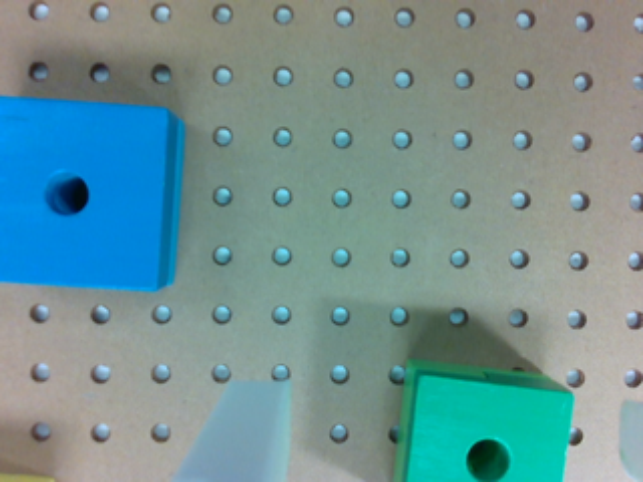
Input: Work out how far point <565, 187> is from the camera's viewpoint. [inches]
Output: 10 inches
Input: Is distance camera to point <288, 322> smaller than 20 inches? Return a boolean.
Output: True
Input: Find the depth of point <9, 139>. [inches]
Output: 9 inches
